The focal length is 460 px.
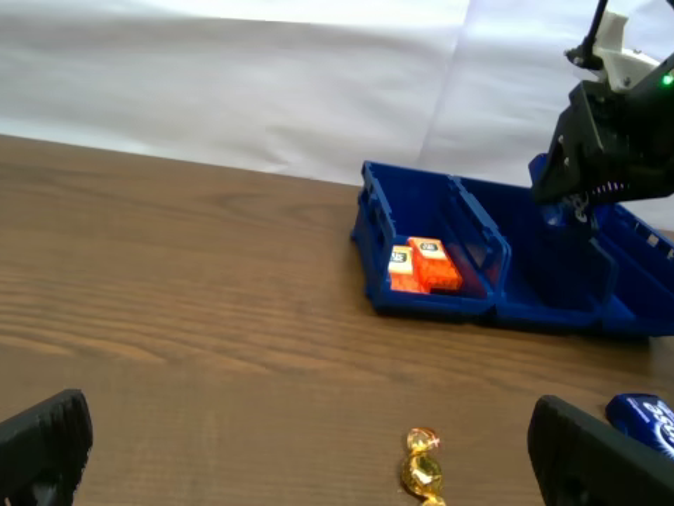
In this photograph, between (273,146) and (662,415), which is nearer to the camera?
(662,415)

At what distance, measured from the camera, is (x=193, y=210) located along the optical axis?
0.479 metres

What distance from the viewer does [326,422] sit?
29.3 cm

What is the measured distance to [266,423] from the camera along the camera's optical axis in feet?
0.923

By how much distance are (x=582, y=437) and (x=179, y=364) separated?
273 millimetres

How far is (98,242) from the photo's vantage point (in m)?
0.396

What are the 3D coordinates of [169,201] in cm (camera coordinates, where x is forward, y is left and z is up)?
(48.3, 18.3, 5.6)

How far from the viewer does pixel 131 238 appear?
1.351 feet

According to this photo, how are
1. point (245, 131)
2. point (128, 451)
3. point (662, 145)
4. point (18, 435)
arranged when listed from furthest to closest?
point (245, 131) → point (662, 145) → point (128, 451) → point (18, 435)

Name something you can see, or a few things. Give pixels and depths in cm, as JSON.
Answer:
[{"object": "tray", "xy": [648, 302], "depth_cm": 46.7}, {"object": "gold candy", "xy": [426, 464], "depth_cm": 27.0}, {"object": "blue pack", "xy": [662, 429], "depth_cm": 32.2}]

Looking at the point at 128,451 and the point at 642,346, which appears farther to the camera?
the point at 642,346

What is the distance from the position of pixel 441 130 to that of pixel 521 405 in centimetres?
36.6

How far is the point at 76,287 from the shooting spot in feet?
1.118

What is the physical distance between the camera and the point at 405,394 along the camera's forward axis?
1.081ft

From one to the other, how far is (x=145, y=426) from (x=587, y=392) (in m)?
0.332

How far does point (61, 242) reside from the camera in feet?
1.259

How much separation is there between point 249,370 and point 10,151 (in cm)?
42.4

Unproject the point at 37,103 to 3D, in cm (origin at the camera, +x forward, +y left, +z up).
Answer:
(51.8, 36.2, 18.1)
